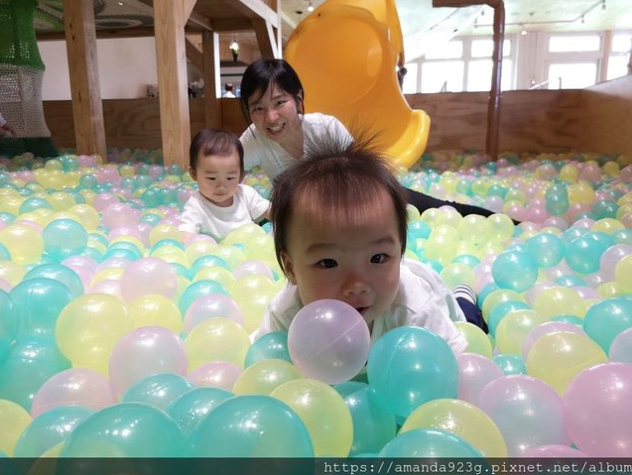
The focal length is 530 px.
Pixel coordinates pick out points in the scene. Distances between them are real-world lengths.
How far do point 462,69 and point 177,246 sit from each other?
36.9 ft

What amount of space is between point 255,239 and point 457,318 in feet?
2.30

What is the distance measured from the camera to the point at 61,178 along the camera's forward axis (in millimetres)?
2348

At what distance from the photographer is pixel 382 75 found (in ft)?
10.3

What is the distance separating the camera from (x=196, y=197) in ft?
6.12

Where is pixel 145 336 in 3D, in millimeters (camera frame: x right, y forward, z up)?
(-242, 751, -141)

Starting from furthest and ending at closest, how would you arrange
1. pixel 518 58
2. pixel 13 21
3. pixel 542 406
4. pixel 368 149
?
pixel 518 58 → pixel 13 21 → pixel 368 149 → pixel 542 406

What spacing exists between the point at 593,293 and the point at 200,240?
1027 mm

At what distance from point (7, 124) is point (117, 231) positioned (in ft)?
7.45

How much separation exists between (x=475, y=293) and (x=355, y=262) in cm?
63

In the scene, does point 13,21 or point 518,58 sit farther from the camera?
point 518,58

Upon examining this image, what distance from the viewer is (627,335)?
29.0 inches

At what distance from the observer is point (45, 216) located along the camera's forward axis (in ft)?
5.32

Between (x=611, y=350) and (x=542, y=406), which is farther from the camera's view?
(x=611, y=350)

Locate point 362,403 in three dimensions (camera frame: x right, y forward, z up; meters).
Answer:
(0.06, 0.64, -0.20)

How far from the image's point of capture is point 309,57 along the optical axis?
125 inches

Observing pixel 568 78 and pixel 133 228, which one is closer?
pixel 133 228

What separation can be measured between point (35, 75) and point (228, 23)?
135cm

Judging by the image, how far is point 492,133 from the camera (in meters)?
3.27

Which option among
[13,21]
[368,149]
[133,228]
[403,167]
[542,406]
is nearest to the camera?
[542,406]

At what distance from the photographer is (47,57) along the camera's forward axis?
5.80 m

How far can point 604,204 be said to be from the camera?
1820mm

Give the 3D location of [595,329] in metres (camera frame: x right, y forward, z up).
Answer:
(0.46, 0.86, -0.15)
